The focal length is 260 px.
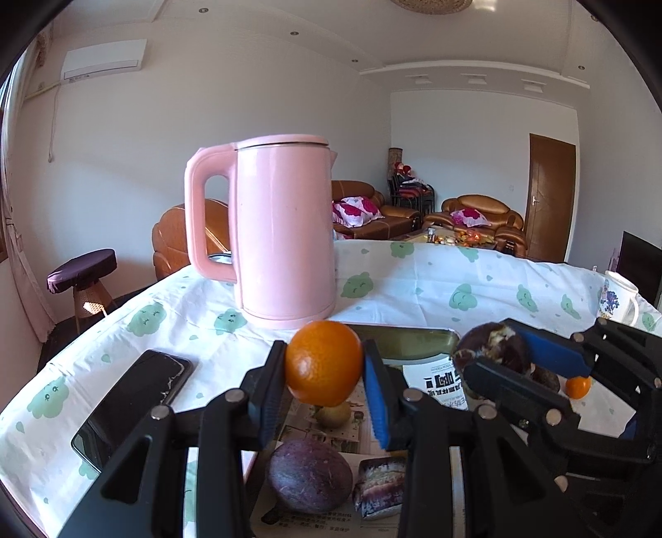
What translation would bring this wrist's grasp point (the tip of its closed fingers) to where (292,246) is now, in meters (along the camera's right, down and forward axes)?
(-0.035, -0.077, 0.153)

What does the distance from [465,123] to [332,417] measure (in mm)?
4714

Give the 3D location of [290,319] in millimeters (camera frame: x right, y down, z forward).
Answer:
(-41, 45, 308)

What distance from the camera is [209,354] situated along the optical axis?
254mm

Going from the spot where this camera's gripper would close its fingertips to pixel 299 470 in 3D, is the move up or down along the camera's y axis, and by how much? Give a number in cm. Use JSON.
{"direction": "down", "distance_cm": 6.2}

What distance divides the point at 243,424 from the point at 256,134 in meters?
2.856

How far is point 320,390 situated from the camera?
0.311 feet

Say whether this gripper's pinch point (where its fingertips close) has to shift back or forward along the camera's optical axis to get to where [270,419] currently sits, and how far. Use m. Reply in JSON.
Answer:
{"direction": "back", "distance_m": 0.054}

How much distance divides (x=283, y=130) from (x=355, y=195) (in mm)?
1276

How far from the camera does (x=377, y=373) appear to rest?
0.091 m

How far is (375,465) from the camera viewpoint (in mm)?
117

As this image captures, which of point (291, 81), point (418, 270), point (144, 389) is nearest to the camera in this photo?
point (144, 389)

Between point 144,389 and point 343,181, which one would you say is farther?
point 343,181

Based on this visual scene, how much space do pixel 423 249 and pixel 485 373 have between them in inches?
14.71

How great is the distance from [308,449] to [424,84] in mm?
4937

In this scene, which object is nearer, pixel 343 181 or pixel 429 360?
pixel 429 360

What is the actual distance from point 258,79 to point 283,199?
112.61 inches

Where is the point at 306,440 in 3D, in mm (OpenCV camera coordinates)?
(-10, 90, 126)

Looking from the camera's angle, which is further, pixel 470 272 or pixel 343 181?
pixel 343 181

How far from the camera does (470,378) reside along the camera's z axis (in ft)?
0.306

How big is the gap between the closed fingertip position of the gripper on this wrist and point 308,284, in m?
0.179

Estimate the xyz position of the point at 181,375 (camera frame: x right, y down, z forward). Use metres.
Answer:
(-0.140, 0.091, 0.209)

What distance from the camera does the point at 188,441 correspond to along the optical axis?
0.061m

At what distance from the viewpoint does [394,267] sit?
41.1 cm

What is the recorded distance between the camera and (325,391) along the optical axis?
9.5 cm

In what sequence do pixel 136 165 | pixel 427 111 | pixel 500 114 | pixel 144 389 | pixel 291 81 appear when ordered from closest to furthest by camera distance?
pixel 144 389 < pixel 136 165 < pixel 291 81 < pixel 500 114 < pixel 427 111

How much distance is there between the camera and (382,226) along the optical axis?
2.768m
